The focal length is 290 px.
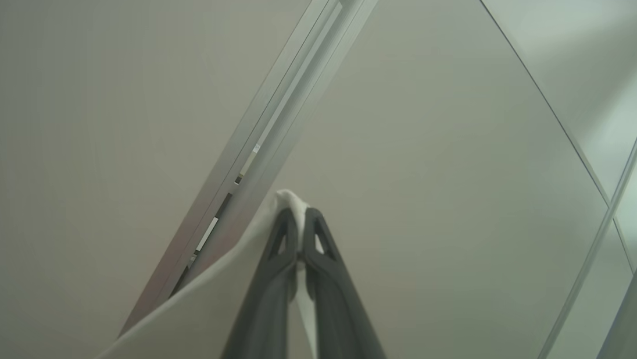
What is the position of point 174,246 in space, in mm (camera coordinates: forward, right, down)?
(308, -163, 76)

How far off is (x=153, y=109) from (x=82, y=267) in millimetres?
170

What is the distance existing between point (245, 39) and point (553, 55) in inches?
26.58

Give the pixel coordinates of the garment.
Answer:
(182, 330)

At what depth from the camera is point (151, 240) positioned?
29.2cm

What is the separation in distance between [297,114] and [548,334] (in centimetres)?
92.6

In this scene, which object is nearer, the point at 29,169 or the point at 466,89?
the point at 29,169

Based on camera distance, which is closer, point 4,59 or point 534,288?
point 4,59

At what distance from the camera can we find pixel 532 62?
592 mm

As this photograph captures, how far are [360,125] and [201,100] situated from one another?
0.691ft

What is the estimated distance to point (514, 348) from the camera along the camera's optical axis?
2.346 ft

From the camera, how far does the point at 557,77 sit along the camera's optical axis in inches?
25.16

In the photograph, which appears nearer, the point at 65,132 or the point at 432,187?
the point at 65,132

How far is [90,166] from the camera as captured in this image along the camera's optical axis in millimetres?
249

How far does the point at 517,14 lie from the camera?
1.823ft

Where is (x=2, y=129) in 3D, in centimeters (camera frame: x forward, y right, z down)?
(21.2, -25.9, -4.2)

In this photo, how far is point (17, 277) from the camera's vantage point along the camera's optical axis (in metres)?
0.23

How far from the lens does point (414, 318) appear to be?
54.6 cm
